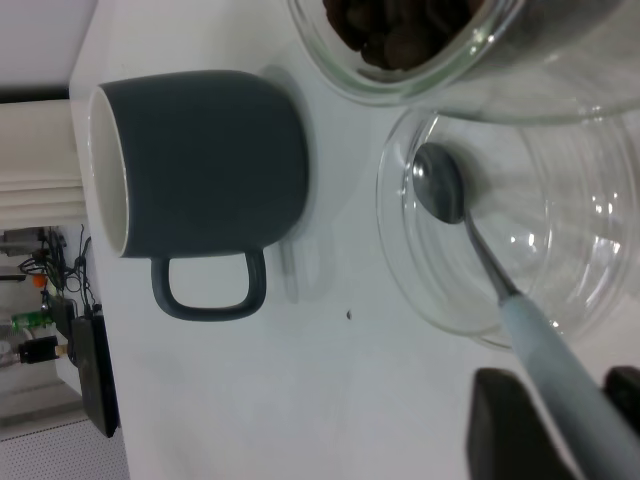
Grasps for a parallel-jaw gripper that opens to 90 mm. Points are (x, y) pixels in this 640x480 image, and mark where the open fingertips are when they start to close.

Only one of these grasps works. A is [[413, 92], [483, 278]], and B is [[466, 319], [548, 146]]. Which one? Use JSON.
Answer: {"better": "A", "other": "misses"}

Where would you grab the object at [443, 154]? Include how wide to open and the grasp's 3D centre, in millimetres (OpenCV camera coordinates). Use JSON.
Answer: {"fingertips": [[423, 228], [471, 129]], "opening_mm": 43, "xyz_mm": [46, -22, 212]}

